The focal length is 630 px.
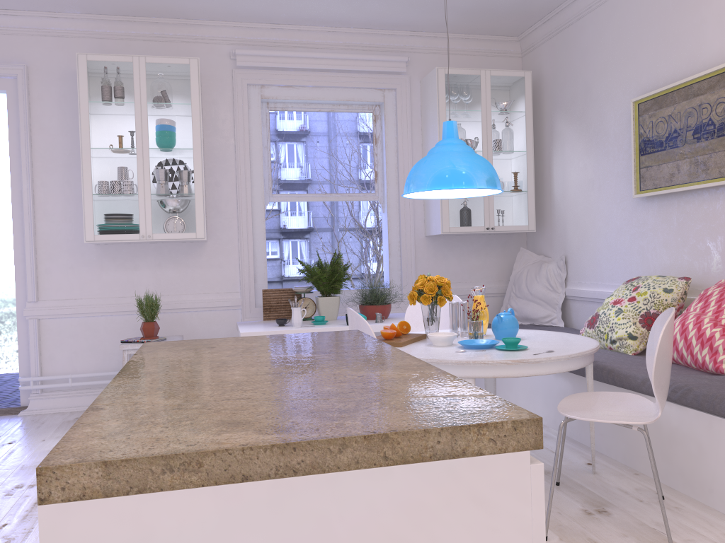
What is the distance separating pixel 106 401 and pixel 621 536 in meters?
2.04

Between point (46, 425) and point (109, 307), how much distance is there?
0.94 m

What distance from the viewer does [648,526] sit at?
7.95ft

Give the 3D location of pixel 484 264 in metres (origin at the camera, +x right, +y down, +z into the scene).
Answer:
(1.06, -0.06, 5.46)

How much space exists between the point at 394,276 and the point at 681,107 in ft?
8.25

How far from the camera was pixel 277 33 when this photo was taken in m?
5.00

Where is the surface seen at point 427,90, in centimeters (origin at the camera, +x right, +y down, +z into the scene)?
(53, -148, 514)

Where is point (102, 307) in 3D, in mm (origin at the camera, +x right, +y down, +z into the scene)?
(-1959, 269, 4728)

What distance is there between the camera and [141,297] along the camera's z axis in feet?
15.8

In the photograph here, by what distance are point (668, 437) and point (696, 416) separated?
215 millimetres

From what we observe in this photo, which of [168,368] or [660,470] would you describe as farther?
[660,470]

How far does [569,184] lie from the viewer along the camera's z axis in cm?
485

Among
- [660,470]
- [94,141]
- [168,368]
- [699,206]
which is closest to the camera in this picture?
[168,368]

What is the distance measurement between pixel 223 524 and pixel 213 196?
4352mm

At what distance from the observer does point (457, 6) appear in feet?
15.4

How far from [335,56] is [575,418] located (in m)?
3.63

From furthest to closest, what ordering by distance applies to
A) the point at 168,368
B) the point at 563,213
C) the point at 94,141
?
the point at 563,213 > the point at 94,141 > the point at 168,368

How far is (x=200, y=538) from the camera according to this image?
778 millimetres

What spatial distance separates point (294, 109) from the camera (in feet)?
17.0

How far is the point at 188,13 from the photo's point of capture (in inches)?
184

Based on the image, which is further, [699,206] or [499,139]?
[499,139]

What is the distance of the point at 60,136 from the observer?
4662 millimetres

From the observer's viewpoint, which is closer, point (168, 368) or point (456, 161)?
point (168, 368)
